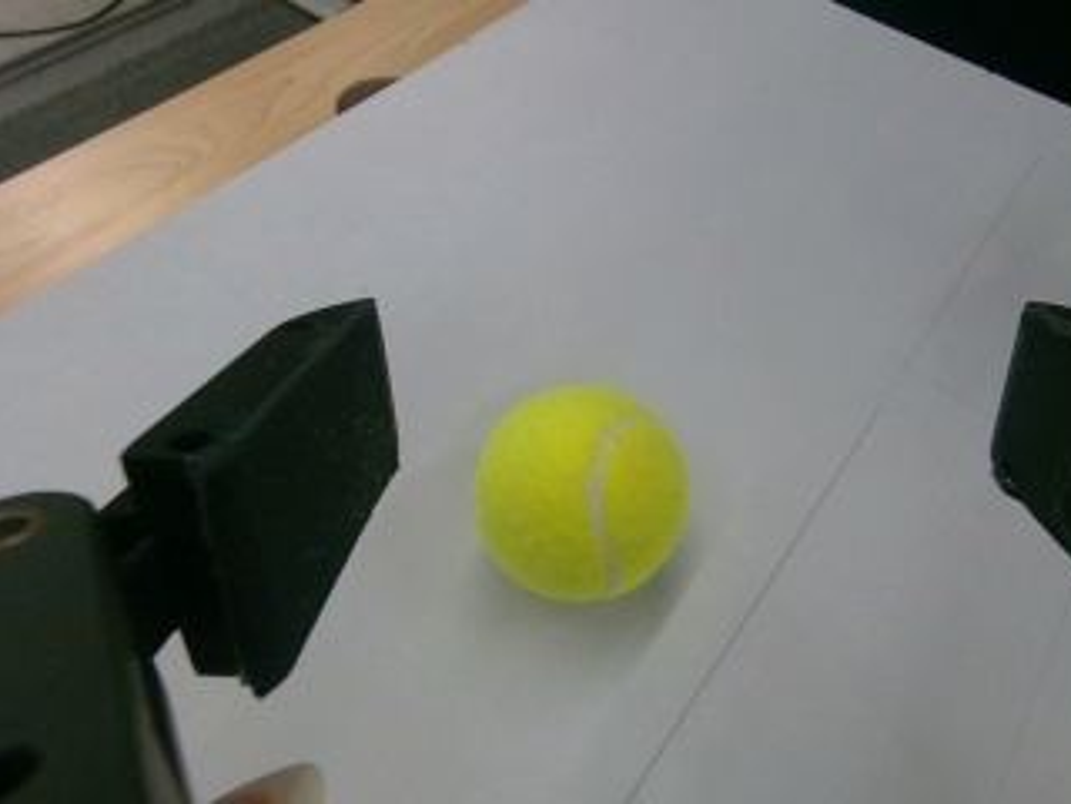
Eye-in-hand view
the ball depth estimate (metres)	0.198
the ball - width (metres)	0.062
